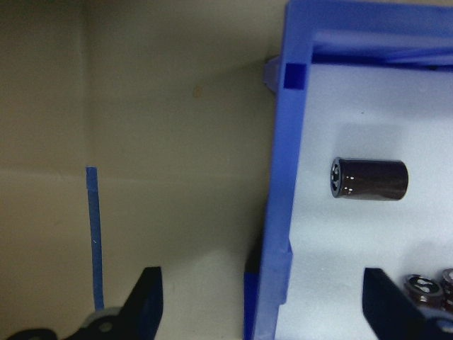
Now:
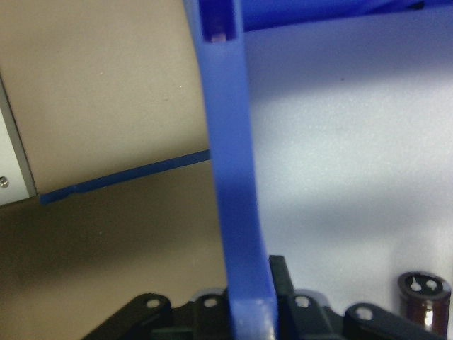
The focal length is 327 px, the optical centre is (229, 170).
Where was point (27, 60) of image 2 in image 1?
out of view
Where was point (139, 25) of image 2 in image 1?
out of view
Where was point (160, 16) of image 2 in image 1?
out of view
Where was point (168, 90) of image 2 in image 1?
out of view
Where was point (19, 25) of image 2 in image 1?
out of view
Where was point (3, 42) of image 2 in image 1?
out of view
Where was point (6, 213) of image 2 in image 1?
out of view
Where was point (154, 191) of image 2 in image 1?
out of view
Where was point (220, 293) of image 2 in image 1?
on the gripper
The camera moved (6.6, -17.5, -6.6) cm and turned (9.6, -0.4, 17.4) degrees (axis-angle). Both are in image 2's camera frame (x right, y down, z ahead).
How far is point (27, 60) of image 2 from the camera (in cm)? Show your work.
Same point in image 1: out of view, so can't triangulate
Depth ≈ 30.5 cm
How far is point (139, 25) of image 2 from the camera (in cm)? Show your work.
Same point in image 1: out of view, so can't triangulate
Depth ≈ 30.2 cm
